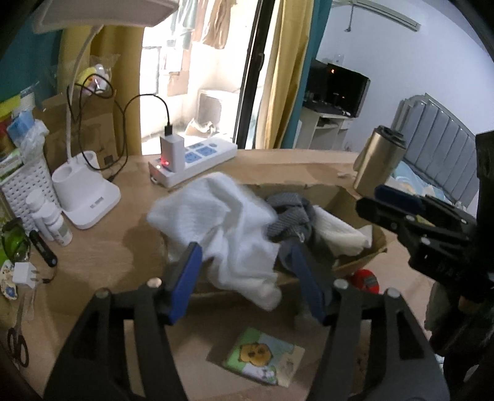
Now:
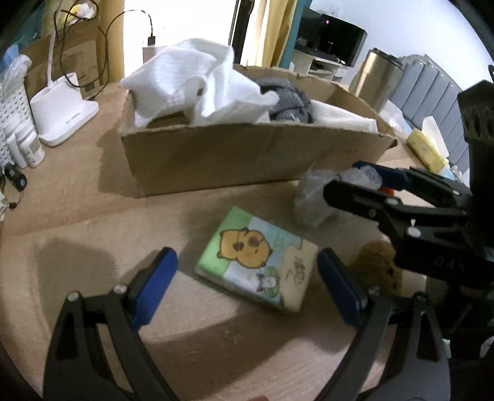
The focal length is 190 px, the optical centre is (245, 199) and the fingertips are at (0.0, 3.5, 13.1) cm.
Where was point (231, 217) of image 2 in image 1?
[246, 334]
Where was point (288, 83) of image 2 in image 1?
[296, 197]
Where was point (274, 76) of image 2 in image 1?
[285, 191]
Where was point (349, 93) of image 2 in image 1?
[351, 192]
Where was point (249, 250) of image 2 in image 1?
[258, 356]
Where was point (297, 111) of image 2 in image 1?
[302, 226]
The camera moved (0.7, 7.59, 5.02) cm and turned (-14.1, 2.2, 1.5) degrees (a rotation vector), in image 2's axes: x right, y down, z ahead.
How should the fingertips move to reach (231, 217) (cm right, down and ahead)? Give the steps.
In image 1: (246, 334)
Lens distortion: too large to triangulate
Depth ≈ 11.5 cm
Right of the camera = (x - centre x) · depth / focal length = (231 - 245) · 11.5 / 190 = -0.8 cm
Down from the camera = (y - centre y) · depth / focal length = (217 - 199) · 11.5 / 190 = 1.1 cm
From the fingertips = (right, down, depth) - fingertips = (-0.8, 1.1, 11.5) - (0.0, 3.5, 13.1) = (-0.8, -2.4, -1.6) cm
Between the fingers? no
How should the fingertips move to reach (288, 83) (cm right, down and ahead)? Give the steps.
In image 1: (296, 197)
Lens distortion: too large to triangulate
Depth ≈ 19.4 cm
Right of the camera ≈ 5.1 cm
Down from the camera ≈ -14.0 cm
From the fingertips = (right, down, depth) - fingertips = (5.1, -14.0, 19.4) - (0.0, 3.5, 13.1) = (5.1, -17.5, 6.3) cm
Between the fingers? no
